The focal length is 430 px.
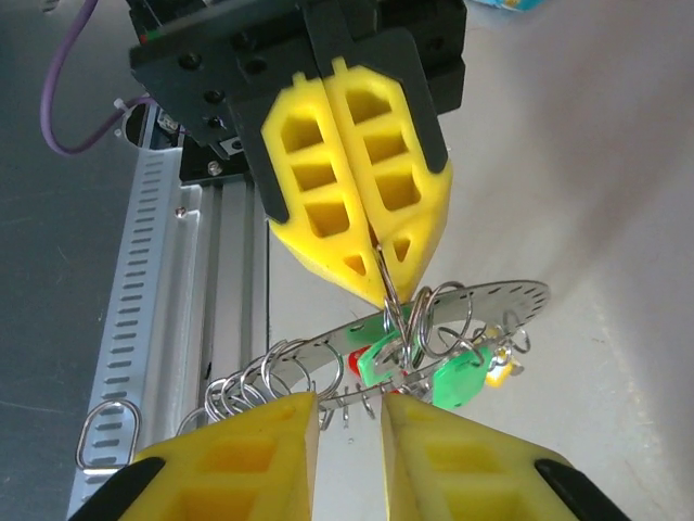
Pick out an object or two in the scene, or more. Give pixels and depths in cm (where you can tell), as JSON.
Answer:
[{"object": "pale counter", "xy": [607, 163], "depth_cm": 35.7}, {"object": "large silvery beaded keyring", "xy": [510, 296]}]

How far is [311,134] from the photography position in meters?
0.116

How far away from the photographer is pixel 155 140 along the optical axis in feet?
1.403

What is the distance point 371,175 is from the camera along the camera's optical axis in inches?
4.34

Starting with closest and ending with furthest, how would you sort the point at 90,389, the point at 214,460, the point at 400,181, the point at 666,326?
the point at 214,460 → the point at 400,181 → the point at 666,326 → the point at 90,389

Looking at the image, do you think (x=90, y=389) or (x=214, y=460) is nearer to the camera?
(x=214, y=460)

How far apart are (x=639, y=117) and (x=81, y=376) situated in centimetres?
51.0

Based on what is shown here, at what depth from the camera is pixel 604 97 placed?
15.49 inches

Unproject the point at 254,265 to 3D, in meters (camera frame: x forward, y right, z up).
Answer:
(0.346, -0.073, -0.004)

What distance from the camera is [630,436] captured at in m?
0.258

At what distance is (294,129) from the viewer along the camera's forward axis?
0.376ft

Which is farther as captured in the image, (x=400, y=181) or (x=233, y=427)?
(x=400, y=181)

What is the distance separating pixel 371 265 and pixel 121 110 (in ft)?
1.446

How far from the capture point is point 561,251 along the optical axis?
323mm

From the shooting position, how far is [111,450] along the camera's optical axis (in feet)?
0.935

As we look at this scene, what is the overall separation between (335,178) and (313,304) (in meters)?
0.218

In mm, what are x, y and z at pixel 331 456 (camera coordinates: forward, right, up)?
(271, -9, -125)

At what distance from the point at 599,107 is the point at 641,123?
0.037 meters
